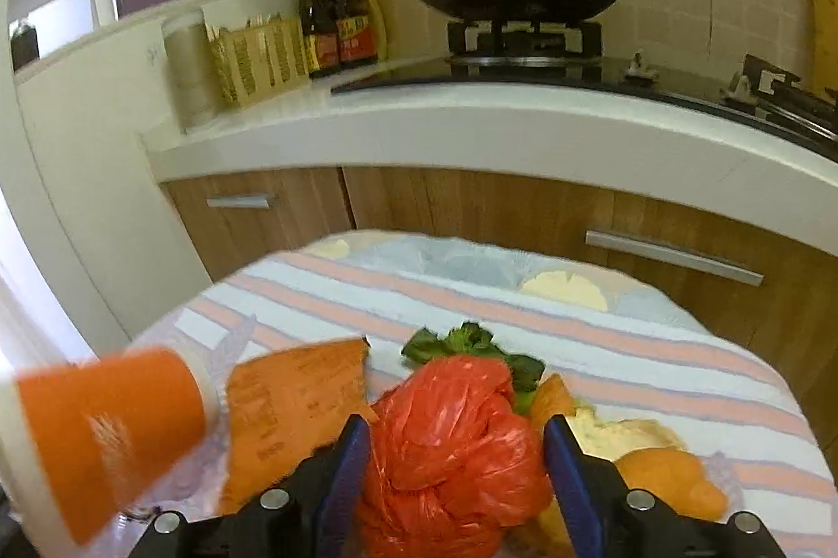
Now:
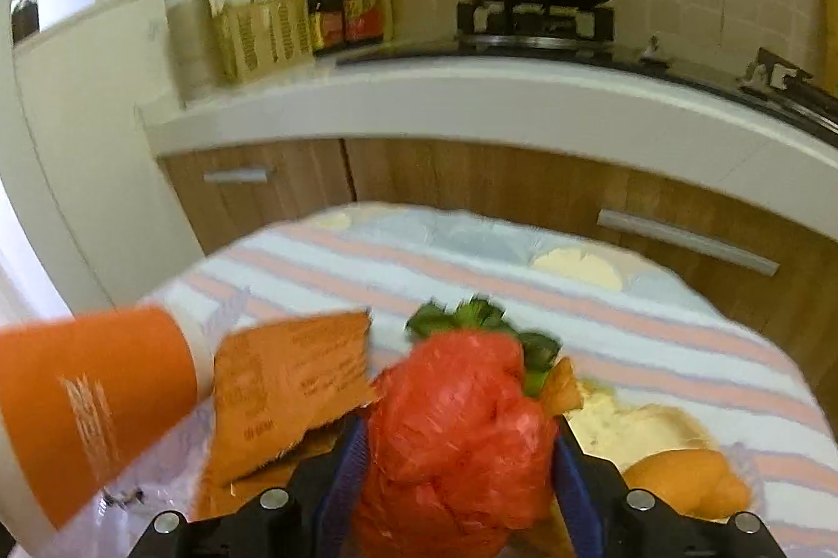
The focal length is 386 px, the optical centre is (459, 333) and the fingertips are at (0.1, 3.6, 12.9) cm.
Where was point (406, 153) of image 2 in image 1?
[401, 181]
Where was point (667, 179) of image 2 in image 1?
[650, 199]
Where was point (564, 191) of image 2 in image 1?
[553, 213]
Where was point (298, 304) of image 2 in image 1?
[301, 331]
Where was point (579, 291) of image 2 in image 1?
[566, 312]
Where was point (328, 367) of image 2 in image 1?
[330, 391]
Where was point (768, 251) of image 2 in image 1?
[753, 263]
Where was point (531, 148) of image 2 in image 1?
[520, 174]
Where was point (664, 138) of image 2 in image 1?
[647, 161]
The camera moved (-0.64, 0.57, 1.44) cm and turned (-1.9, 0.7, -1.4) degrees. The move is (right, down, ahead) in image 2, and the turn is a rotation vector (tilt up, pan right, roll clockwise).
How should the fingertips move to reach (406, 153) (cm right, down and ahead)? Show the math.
Same point in image 1: (401, 181)
Lens distortion: too large to triangulate
Depth by eye ~ 29.0 cm
Right of the camera ~ -4.4 cm
Down from the camera ~ -14.8 cm
Offset = (right, down, depth) - fingertips = (-4.4, -14.8, 29.0) - (0.1, 3.6, 12.9) = (-4.5, -18.4, 16.1) cm
Is that point where the fingertips would close? no
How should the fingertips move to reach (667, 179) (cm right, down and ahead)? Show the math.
Same point in image 1: (650, 199)
Lens distortion: too large to triangulate
Depth by eye ~ 21.6 cm
Right of the camera ~ 13.9 cm
Down from the camera ~ -10.3 cm
Offset = (right, down, depth) - fingertips = (13.9, -10.3, 21.6) - (0.1, 3.6, 12.9) = (13.8, -13.9, 8.7) cm
Is that point where the fingertips would close? no
